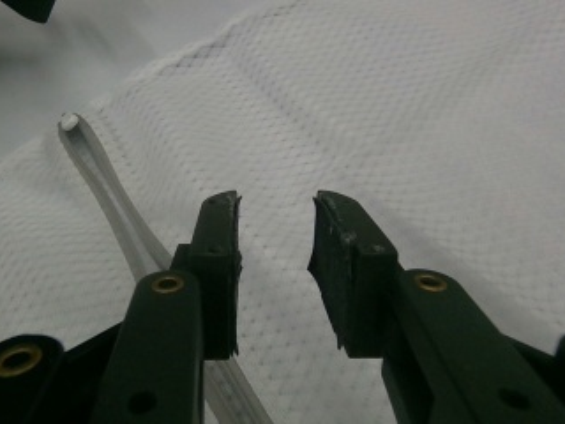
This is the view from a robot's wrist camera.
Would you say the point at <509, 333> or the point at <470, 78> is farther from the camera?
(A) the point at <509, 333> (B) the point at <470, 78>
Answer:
B
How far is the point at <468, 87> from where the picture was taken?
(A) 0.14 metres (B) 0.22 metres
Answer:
B
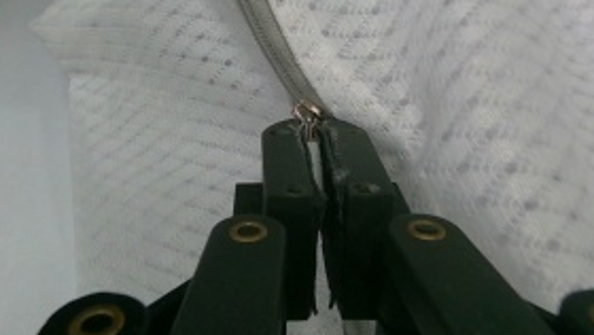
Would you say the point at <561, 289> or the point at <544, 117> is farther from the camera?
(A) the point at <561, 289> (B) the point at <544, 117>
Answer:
B
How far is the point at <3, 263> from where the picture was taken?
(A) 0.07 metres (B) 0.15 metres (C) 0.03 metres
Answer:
B
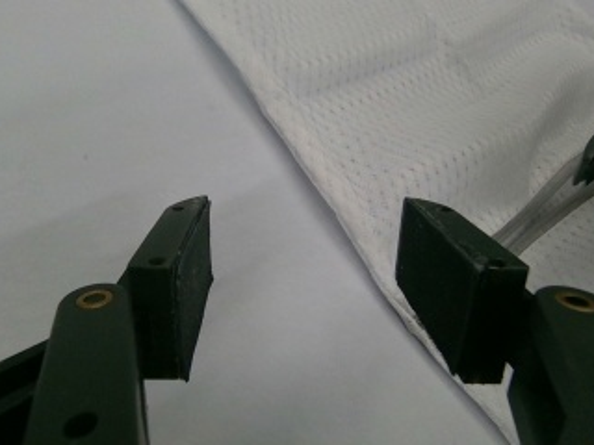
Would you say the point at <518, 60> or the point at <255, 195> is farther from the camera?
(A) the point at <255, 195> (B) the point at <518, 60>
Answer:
B
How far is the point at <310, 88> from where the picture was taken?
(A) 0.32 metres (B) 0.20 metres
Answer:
B
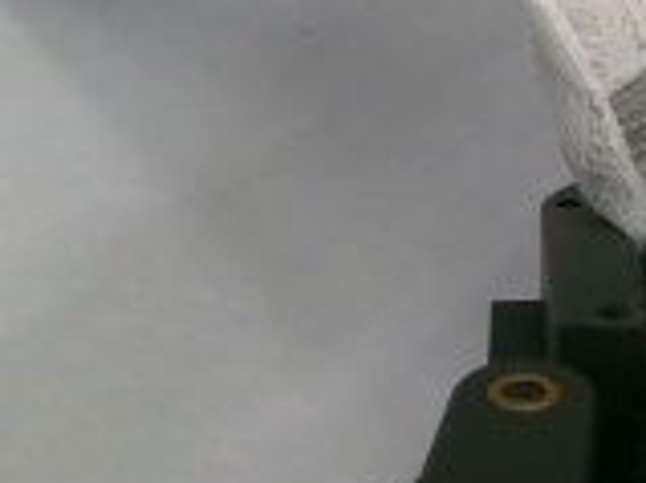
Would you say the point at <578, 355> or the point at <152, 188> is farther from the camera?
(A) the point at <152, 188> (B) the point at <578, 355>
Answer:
A
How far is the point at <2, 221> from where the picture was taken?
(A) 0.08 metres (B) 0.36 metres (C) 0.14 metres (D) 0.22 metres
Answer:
C
